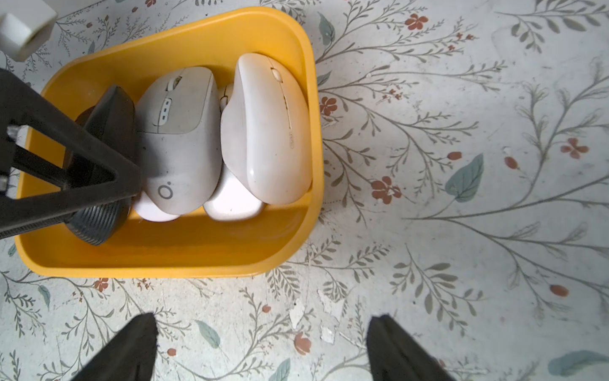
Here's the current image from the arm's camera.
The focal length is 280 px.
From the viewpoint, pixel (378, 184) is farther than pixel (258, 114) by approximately 35 millimetres.
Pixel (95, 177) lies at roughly 146 millimetres from the camera.
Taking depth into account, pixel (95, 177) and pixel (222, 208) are 88 millimetres apart.
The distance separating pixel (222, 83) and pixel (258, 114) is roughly 75 millimetres.
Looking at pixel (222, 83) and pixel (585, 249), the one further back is pixel (222, 83).
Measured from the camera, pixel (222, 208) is 211 millimetres away.
